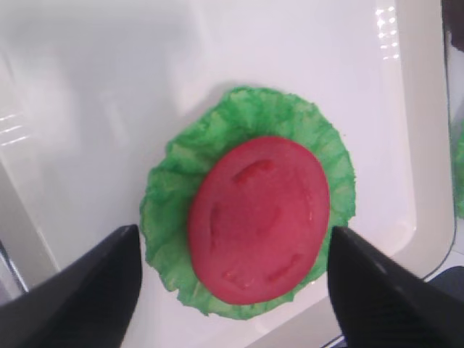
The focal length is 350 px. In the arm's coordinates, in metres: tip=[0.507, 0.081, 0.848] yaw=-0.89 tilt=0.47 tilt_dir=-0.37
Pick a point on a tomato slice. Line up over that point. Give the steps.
Tomato slice: pixel (258, 219)
Where the gripper would land: (197, 208)
Error right in the image ≈ 0.028 m
Error up in the image ≈ -0.007 m
Image right, in the arm's axes = (cos(yaw), sin(yaw)) = (cos(-0.89), sin(-0.89)) = (0.629, -0.777)
Image up, in the arm's axes = (-sin(yaw), cos(yaw)) = (0.777, 0.629)
Move = error right × image right + error up × image up = 0.028 × (0.629, -0.777) + (-0.007) × (0.777, 0.629) = (0.012, -0.026) m
Goal = tip + move = (0.507, 0.081) + (0.012, -0.026) = (0.519, 0.055) m
Length of the move = √(0.012² + (-0.026)²) = 0.029 m
Lined up before moving (within 0.02 m)? 0.029 ≥ 0.02, so no
